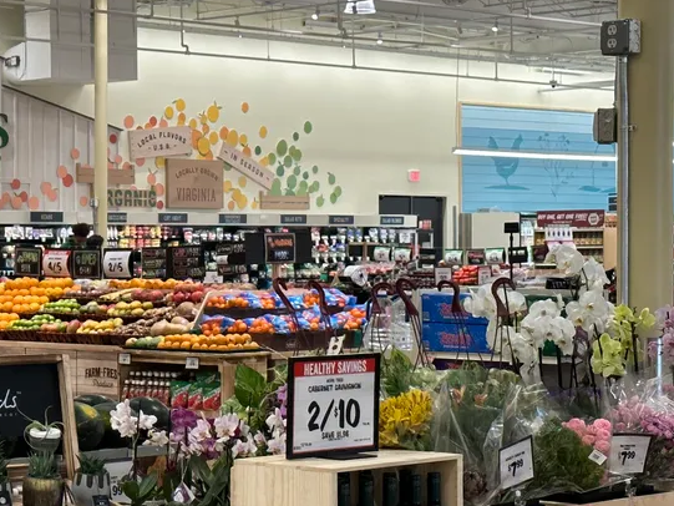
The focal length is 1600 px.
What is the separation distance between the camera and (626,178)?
7798mm

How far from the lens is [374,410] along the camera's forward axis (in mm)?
3803

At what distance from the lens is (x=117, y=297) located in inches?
434

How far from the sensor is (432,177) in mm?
27765

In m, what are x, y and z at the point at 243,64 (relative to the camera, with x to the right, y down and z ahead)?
(-1.43, -2.89, 24.43)

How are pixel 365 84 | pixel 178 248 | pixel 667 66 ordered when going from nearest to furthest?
pixel 667 66 → pixel 178 248 → pixel 365 84

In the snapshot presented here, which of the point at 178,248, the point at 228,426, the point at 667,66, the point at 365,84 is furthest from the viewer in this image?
the point at 365,84

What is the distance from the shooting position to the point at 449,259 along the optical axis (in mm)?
19164

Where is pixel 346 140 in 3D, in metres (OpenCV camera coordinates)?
(0.16, -1.84, 26.13)

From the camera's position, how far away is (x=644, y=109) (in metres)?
7.77

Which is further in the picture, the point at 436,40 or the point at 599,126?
the point at 436,40

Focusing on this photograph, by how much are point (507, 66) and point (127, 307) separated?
1993cm

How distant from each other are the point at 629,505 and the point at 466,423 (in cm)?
64

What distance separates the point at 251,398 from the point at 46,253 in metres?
9.12

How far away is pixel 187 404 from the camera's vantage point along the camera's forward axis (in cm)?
708

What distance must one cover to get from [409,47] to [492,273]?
45.9 feet

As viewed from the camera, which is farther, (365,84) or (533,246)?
(365,84)

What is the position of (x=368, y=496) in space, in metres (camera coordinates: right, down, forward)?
(0.07, 0.55, 3.60)

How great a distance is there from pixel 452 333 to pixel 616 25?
7.42 ft

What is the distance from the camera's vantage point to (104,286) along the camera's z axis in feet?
37.9

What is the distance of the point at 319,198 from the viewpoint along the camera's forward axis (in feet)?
83.8

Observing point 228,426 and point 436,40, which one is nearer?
point 228,426

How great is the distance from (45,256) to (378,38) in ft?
39.8
